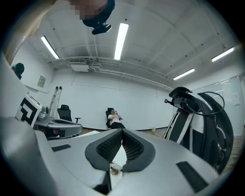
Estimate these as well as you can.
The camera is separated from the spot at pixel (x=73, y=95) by two hundred thirty-five centimetres.
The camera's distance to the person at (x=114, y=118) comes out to two hundred twenty-nine centimetres.
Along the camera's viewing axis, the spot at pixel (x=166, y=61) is two hundred forty-one centimetres out.
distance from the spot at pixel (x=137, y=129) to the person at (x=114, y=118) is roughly one hundred fifty centimetres
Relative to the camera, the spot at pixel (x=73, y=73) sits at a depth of two hundred forty-six centimetres.
